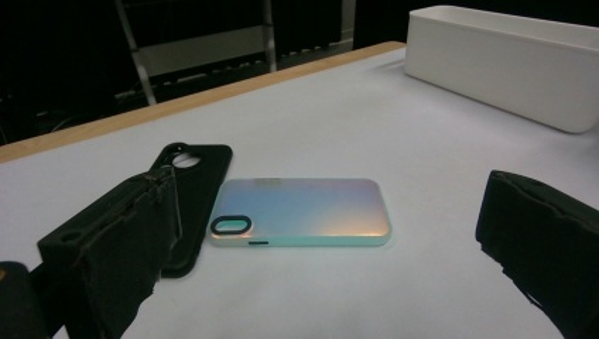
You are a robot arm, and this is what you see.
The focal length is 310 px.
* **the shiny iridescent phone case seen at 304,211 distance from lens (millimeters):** 257
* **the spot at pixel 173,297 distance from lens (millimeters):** 207
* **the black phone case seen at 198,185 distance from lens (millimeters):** 286
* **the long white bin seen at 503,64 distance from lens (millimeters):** 379
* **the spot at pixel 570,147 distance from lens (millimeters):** 335
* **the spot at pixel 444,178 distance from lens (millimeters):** 299
